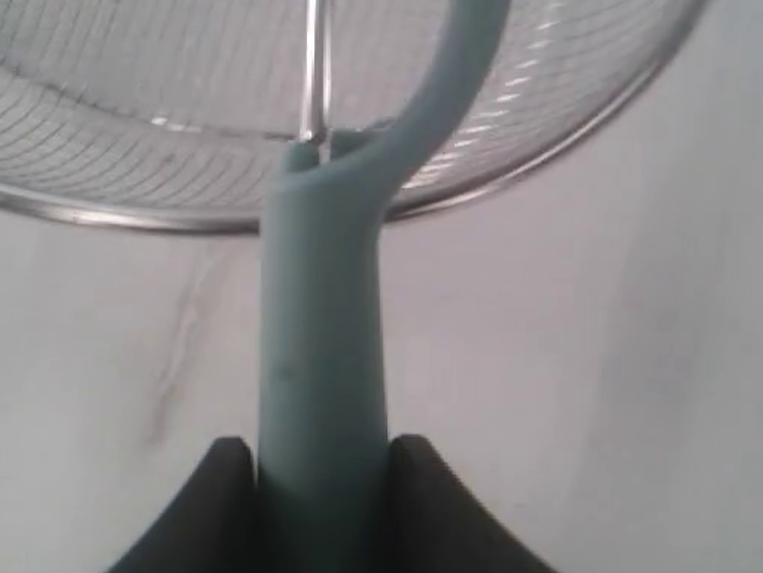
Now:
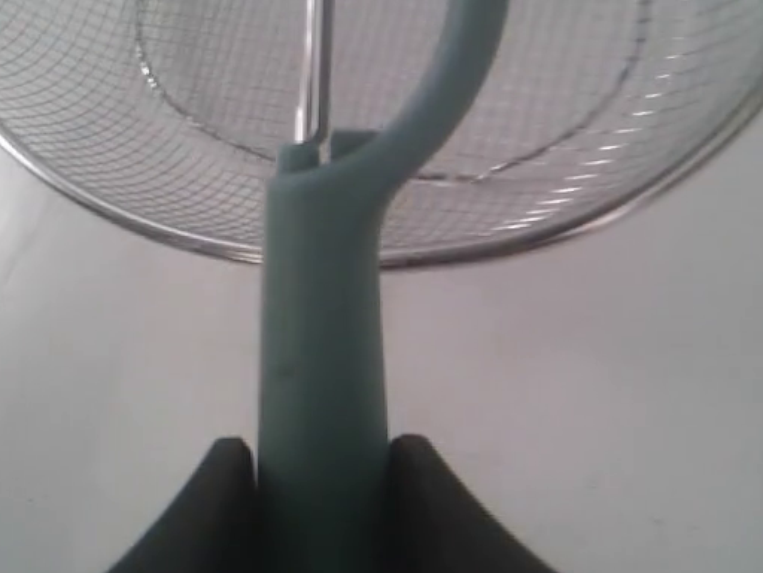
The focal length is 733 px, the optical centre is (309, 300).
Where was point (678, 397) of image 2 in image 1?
[536, 381]
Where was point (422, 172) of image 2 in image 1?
[271, 131]
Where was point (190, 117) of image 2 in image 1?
out of view
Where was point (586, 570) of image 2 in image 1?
hidden
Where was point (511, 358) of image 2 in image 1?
hidden
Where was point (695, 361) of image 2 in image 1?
[552, 344]
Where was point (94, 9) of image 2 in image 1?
out of view
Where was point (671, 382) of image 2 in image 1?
[529, 365]
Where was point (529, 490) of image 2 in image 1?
hidden
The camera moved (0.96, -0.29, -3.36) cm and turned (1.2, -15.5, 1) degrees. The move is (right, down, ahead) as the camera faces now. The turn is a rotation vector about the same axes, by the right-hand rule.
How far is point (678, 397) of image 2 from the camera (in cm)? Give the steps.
Match in image 1: (536, 381)
Lens distortion: small
Without the rotation = (536, 381) rotated by (-1.2, 15.5, -1) degrees = (783, 402)
Parallax in x = 783 - 678 = 105 px
Pixels from centre = 783 - 309 = 474 px
Depth = (focal length · move right - pixels from centre · move ahead) / parallax = (733 · 0.96 - 474 · (-3.36)) / 105 = (703.68 - (-1592.64)) / 105 = 2296.32 / 105 = 21.9 cm
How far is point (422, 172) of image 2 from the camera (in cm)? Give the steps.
Match in image 1: (271, 131)
Lens distortion: small
Without the rotation = (271, 131) rotated by (-1.2, 15.5, -1) degrees = (469, 143)
Parallax in x = 469 - 422 = 47 px
Pixels from centre = 469 - 309 = 160 px
Depth = (focal length · move right - pixels from centre · move ahead) / parallax = (733 · 0.96 - 160 · (-3.36)) / 47 = (703.68 - (-537.6)) / 47 = 1241.28 / 47 = 26.4 cm
